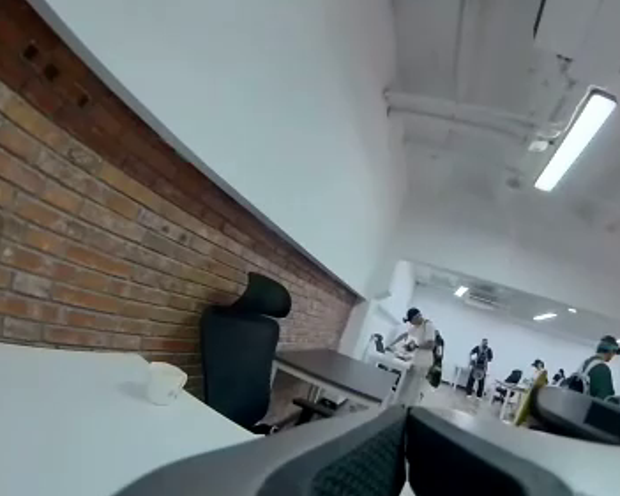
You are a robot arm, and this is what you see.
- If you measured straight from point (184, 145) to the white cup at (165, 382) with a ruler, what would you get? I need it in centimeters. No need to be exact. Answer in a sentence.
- The segment joining point (184, 145) and the white cup at (165, 382) has a length of 67 cm.
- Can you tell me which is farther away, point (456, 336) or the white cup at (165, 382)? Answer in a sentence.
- When point (456, 336) and the white cup at (165, 382) are compared by camera distance, the farther is point (456, 336).
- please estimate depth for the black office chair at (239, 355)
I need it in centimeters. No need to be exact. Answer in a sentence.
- The black office chair at (239, 355) has a depth from the camera of 125 cm.
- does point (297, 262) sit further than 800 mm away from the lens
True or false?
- True
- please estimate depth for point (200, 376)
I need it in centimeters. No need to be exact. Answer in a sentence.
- In this image, the depth of point (200, 376) is roughly 128 cm.
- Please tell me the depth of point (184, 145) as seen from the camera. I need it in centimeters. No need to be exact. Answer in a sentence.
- From the viewpoint of this photo, point (184, 145) is 83 cm away.
